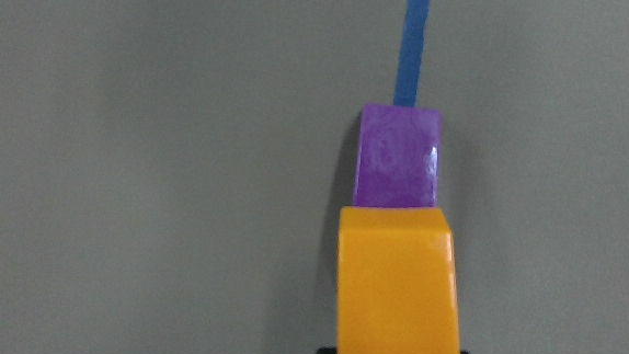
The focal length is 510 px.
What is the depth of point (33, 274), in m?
0.227
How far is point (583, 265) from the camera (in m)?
0.213
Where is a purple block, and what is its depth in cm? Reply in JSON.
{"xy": [400, 137], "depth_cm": 19.0}
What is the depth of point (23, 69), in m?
0.228
